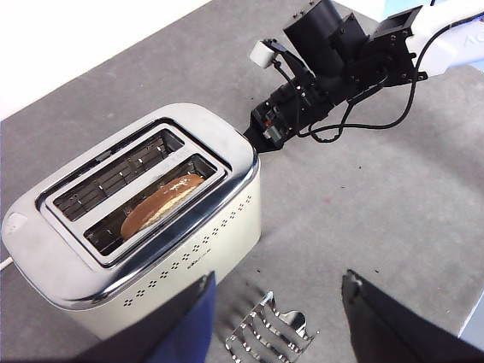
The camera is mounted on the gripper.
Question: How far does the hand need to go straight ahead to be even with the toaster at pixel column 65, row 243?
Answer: Roughly 22.0cm.

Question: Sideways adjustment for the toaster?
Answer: 19.9cm left.

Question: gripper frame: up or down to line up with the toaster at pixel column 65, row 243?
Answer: Down.

